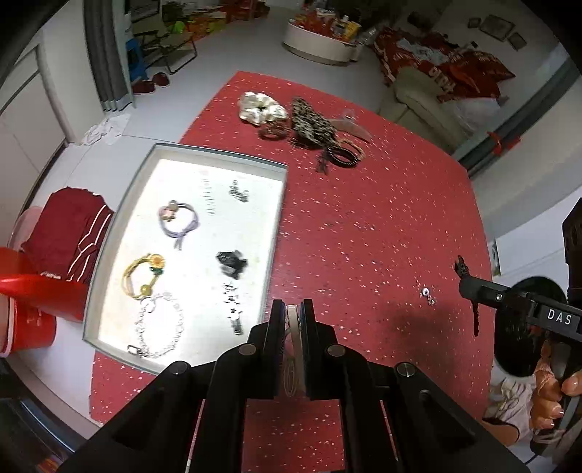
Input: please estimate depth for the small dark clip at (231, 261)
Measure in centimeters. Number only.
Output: 24.5
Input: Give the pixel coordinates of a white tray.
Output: (218, 160)
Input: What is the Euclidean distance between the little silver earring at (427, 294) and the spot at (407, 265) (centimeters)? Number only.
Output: 6.5
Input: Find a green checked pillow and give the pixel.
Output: not in frame
